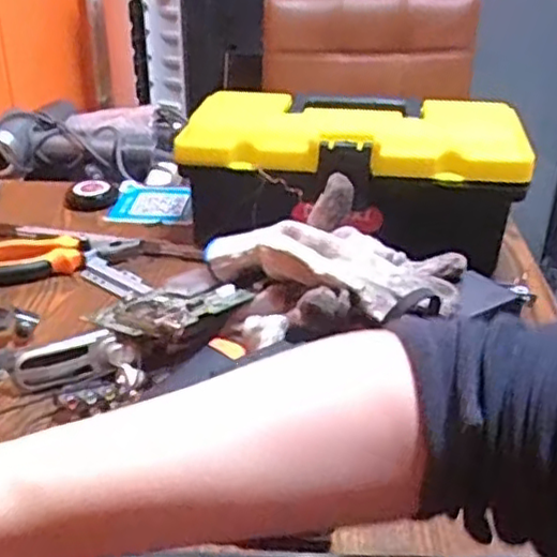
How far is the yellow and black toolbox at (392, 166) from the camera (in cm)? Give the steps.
Opposite edges: (173, 152), (527, 191)
Actual size ≈ 33.9 cm
Size in pixels = √((527 - 173)² + (191 - 152)²) = 356 px
Focal length ≈ 730 px
Distance from the camera = focal length × actual size / size in pixels = 730 × 33.9 / 356 = 69.5 cm
